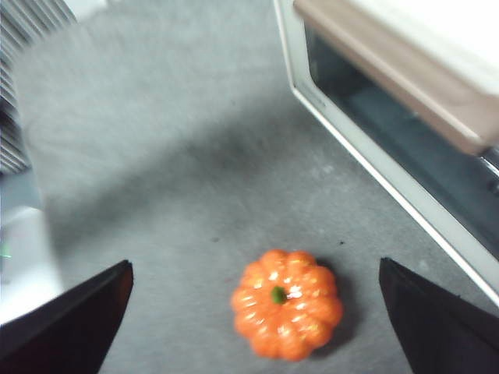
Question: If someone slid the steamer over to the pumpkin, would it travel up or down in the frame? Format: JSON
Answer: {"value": "down"}

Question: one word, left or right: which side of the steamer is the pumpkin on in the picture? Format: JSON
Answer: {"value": "left"}

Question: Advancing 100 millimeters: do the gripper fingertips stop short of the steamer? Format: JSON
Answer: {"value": true}

